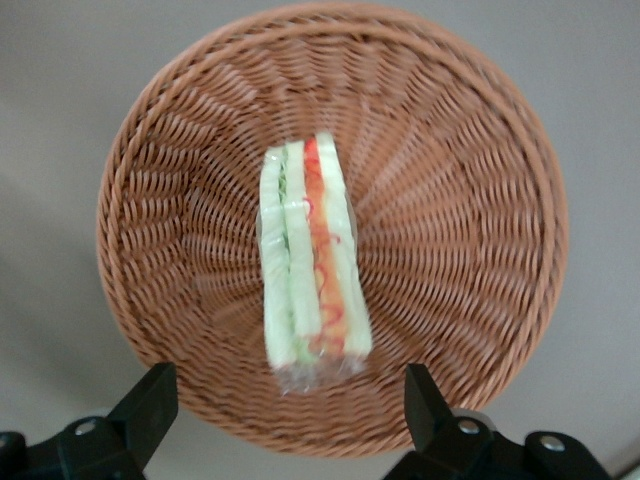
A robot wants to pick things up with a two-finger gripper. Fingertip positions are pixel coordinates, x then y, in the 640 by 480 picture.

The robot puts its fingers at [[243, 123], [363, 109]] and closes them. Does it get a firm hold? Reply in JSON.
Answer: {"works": false, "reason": "misses"}

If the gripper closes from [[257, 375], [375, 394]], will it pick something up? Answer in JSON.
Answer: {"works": false, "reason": "slips"}

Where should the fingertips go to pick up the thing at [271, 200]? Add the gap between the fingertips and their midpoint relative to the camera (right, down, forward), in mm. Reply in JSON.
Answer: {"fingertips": [[241, 311], [393, 293]], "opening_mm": 78, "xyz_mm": [-3, 29, 196]}

